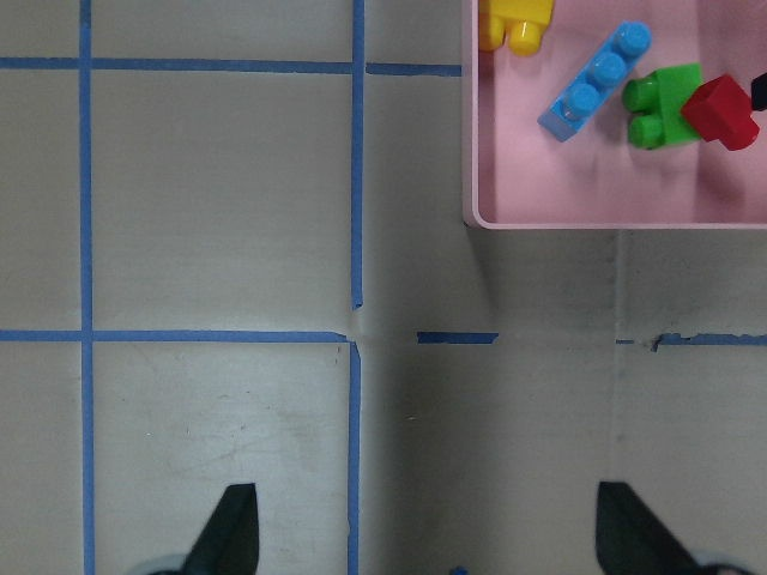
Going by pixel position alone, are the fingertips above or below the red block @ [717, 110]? Below
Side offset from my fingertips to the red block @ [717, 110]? Right: 24.6 centimeters
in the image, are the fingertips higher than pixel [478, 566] Yes
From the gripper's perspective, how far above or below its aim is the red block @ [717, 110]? Up: 16.6 centimeters
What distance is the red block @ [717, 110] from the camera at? 43.7 centimeters
